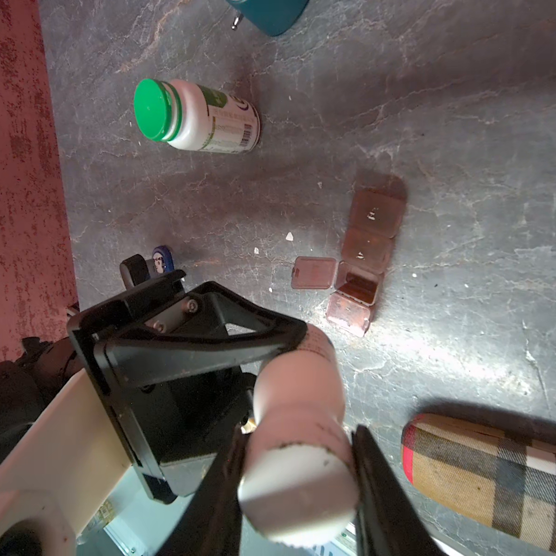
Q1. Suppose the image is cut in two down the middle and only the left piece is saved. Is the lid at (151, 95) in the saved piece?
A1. yes

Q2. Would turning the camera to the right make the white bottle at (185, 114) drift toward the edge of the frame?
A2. yes

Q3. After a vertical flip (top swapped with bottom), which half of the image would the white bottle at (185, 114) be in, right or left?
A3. left

